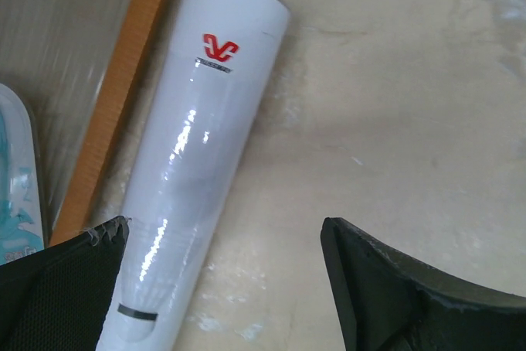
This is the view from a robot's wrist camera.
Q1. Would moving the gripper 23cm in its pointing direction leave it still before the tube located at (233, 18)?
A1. No

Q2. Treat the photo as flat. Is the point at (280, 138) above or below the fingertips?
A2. Above

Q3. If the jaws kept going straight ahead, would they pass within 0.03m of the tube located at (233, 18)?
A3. No

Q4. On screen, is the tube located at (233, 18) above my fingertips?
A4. Yes

